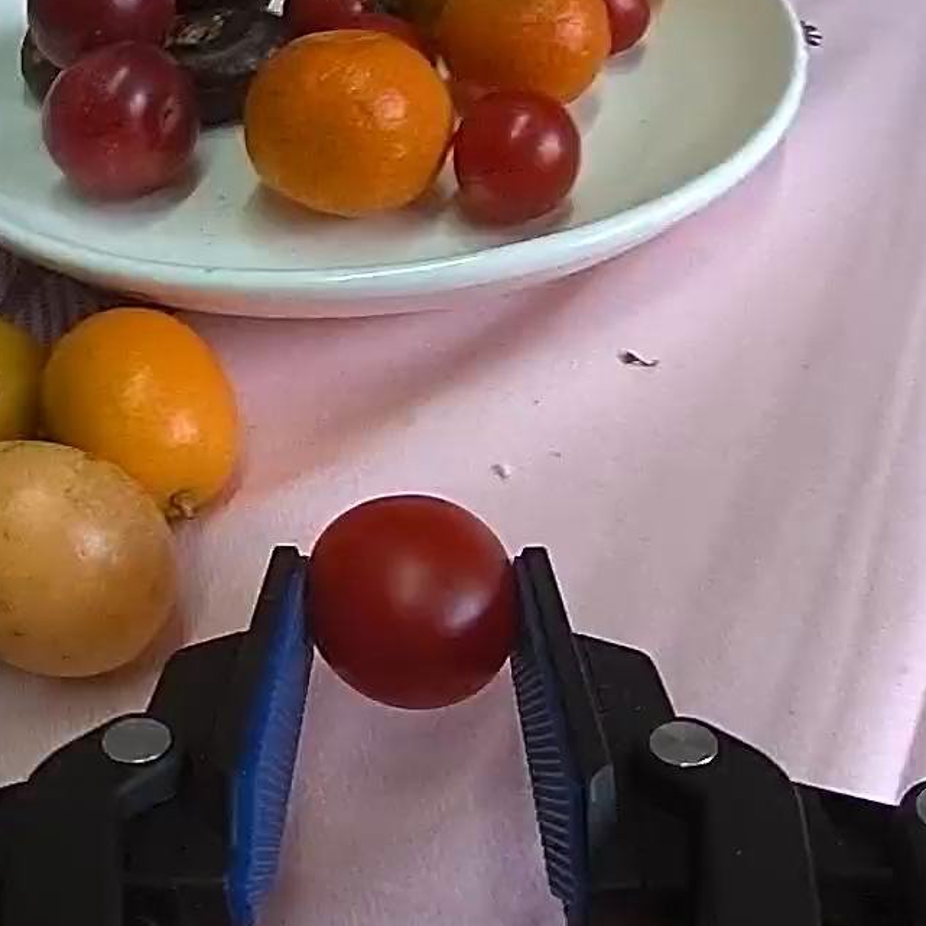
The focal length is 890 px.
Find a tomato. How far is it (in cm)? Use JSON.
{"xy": [410, 603], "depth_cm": 10.7}
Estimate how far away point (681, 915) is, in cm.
6.1
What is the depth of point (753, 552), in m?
0.150
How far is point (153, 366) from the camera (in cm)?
15.1
